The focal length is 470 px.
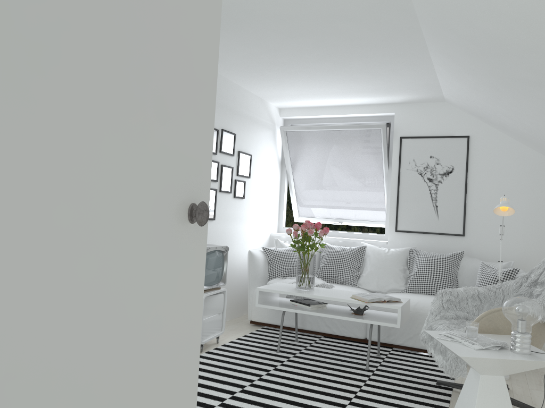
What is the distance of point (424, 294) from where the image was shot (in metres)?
4.54

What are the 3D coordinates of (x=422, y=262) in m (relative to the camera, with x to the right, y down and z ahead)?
(1.48, 0.58, 4.67)

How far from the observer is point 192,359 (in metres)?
0.79

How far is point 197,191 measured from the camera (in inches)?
30.7

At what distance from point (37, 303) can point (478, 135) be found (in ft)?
16.9

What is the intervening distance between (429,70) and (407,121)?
1.20 meters

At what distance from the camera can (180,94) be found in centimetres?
73

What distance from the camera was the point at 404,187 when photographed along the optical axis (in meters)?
5.27

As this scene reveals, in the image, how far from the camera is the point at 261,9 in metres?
3.12

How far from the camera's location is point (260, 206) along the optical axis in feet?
18.2

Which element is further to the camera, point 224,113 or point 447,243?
point 447,243

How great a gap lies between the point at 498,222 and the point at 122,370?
4.92 m

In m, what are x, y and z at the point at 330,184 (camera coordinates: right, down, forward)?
(0.73, -0.24, 5.92)

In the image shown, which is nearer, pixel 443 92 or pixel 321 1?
pixel 321 1

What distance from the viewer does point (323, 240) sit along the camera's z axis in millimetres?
5641

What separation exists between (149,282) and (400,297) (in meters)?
3.98

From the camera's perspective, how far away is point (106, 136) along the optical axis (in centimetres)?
61

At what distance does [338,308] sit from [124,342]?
3529 millimetres

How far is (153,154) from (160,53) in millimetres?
150

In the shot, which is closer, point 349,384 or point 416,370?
point 349,384

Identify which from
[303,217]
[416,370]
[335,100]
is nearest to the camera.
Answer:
[416,370]

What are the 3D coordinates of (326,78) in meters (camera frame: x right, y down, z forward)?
(0.52, -1.21, 4.54)

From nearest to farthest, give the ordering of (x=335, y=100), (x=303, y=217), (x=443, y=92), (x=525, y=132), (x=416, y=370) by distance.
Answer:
(x=416, y=370), (x=525, y=132), (x=443, y=92), (x=335, y=100), (x=303, y=217)
